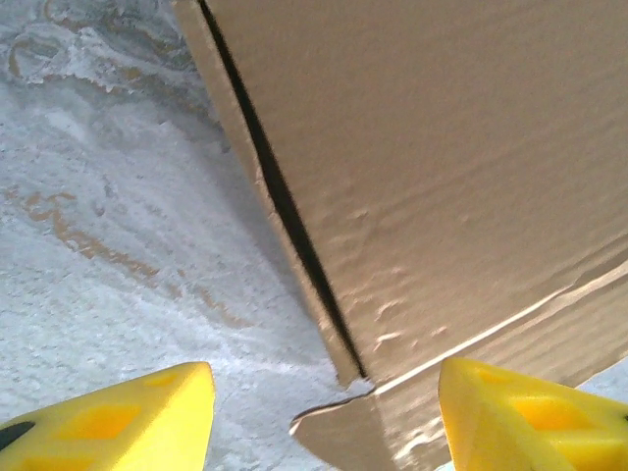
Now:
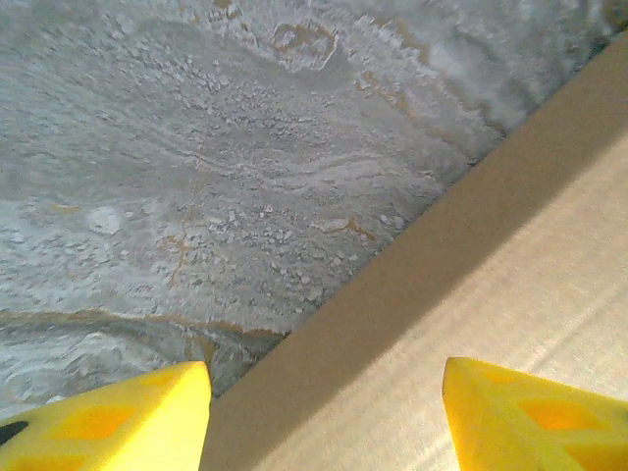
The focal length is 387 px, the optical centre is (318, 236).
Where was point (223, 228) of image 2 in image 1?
out of view
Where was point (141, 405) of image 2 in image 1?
on the gripper
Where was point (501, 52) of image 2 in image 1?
out of view
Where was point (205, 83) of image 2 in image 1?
out of view
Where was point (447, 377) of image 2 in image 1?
on the gripper
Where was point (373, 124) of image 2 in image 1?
out of view
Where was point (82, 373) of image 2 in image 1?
[119, 12]
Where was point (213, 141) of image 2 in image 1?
out of view
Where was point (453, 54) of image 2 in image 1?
out of view
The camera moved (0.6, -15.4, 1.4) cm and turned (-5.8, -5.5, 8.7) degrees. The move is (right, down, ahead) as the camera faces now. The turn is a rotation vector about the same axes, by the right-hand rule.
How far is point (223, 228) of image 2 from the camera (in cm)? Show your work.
Same point in image 1: out of view, so can't triangulate
Depth by eye ~ 14.5 cm
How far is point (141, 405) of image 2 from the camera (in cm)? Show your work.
Same point in image 1: it moves with the camera, so can't triangulate
Depth by eye ~ 6.9 cm
